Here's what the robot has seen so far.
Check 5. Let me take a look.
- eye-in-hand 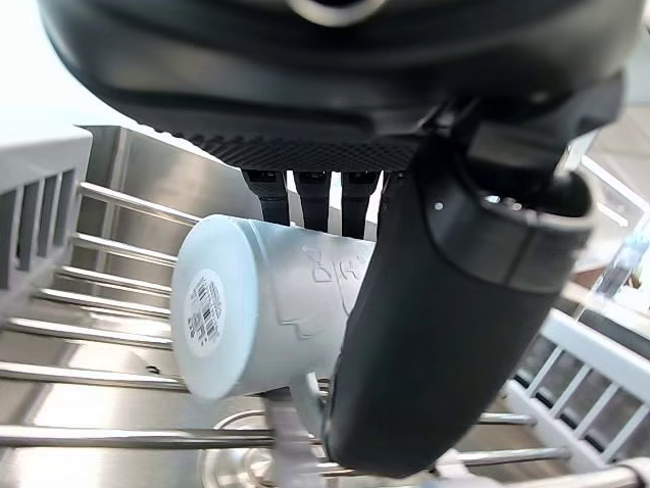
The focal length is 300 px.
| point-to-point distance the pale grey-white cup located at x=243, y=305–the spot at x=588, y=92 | 8.9 centimeters |
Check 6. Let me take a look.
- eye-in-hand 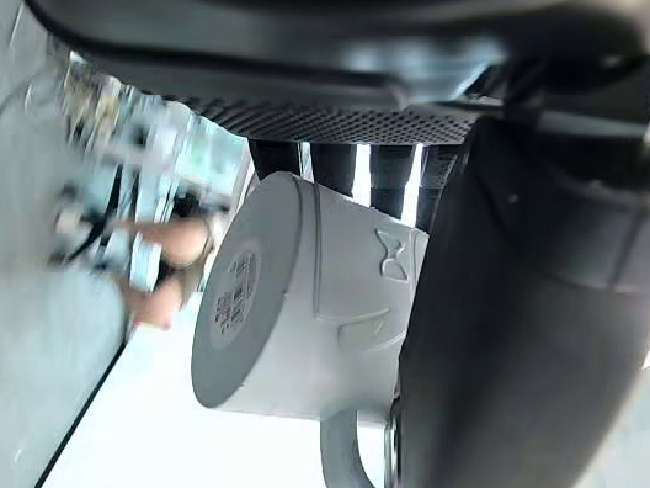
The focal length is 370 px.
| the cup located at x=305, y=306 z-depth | 8.6 centimeters |
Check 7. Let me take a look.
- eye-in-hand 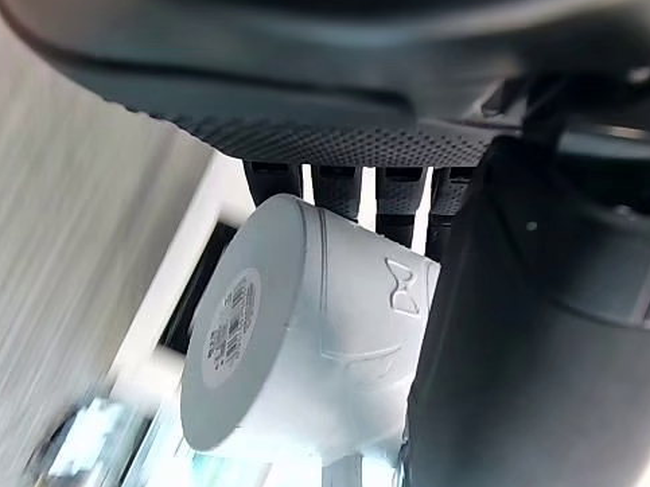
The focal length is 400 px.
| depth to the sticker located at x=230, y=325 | 11.3 centimeters |
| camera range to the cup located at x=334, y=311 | 9.1 centimeters |
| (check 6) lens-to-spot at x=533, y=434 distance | 4.9 centimeters |
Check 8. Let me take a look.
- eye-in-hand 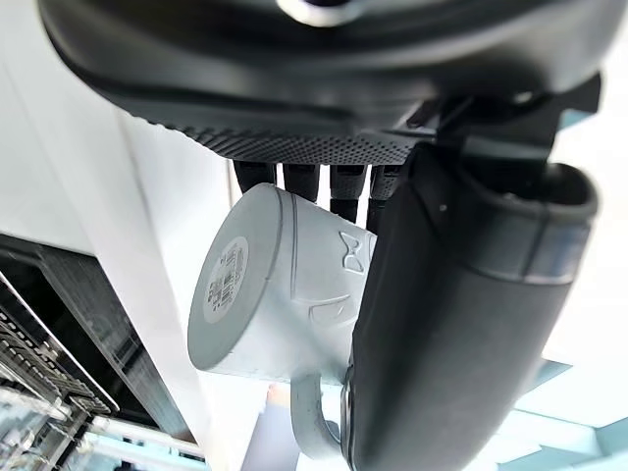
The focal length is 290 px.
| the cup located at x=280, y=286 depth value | 8.0 centimeters |
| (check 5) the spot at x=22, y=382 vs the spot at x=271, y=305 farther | The spot at x=22, y=382 |
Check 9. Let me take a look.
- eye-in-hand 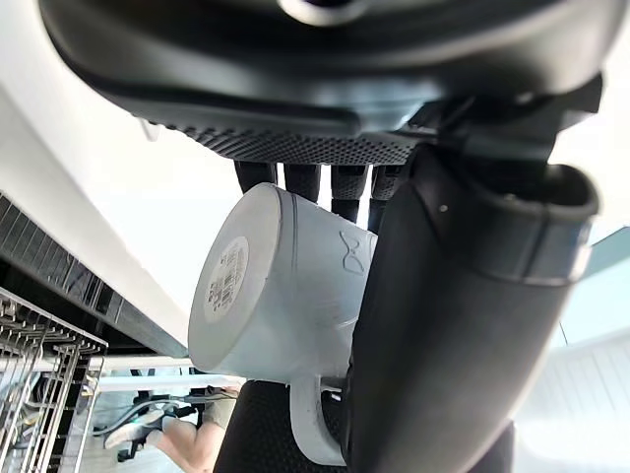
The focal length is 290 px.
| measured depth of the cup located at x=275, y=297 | 8.2 centimeters |
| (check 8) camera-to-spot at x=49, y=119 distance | 10.3 centimeters |
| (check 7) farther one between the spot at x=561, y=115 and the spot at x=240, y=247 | The spot at x=240, y=247 |
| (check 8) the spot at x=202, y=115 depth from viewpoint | 5.3 centimeters |
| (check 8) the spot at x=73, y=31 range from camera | 4.2 centimeters |
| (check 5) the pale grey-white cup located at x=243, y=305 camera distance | 9.1 centimeters |
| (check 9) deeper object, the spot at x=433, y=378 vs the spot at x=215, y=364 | The spot at x=215, y=364 |
